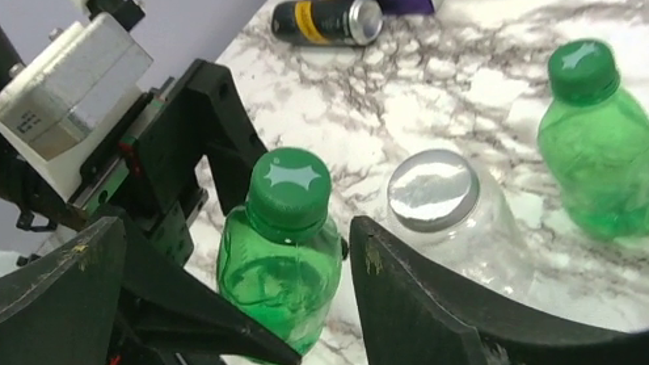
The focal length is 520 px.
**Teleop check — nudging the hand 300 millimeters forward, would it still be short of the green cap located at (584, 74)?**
no

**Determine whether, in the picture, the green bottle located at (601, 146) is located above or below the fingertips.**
above

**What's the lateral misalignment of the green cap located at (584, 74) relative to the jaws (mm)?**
right: 171 millimeters

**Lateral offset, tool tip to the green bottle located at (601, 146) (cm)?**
right: 19.5 centimeters

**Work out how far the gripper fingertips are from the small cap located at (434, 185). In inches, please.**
7.6 inches

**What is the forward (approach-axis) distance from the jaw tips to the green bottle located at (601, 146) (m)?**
0.103 meters

